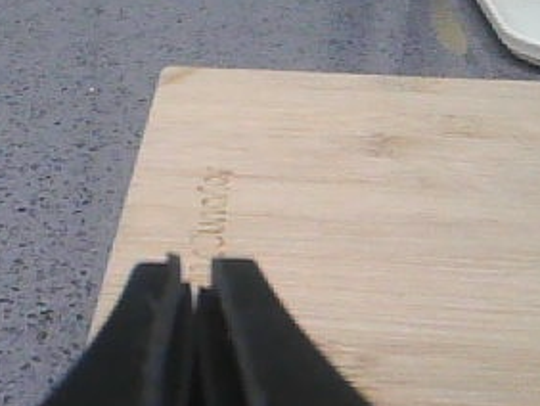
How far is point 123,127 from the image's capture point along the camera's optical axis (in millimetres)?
353

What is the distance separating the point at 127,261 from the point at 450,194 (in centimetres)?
10.2

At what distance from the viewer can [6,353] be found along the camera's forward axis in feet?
0.776

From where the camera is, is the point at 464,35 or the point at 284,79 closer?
the point at 284,79

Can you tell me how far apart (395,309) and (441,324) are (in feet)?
0.037

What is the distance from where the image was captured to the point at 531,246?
266 millimetres

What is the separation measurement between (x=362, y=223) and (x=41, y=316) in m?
0.092

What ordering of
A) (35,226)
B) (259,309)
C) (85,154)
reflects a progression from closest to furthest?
(259,309) → (35,226) → (85,154)

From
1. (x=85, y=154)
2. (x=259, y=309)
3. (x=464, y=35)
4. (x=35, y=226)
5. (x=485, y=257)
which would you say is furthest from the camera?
(x=464, y=35)

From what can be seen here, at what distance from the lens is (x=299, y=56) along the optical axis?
430 mm

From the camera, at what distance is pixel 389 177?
0.295 metres

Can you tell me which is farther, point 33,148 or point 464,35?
point 464,35

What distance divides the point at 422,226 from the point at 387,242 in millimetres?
15

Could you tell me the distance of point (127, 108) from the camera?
36.9 cm

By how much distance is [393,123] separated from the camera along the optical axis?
0.330 m

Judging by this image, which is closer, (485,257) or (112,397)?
(112,397)

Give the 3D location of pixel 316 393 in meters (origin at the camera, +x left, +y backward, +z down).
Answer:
(-0.004, -0.088, 0.017)

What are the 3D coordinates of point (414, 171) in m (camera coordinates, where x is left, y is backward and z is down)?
(-0.045, -0.299, -0.010)

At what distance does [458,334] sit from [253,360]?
0.143 metres

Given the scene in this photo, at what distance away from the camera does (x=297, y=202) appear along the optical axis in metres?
0.278

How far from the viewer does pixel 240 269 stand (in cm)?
12.1

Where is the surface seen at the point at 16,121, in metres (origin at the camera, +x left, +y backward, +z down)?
(0.097, -0.353, -0.031)

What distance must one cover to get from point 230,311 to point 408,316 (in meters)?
0.132
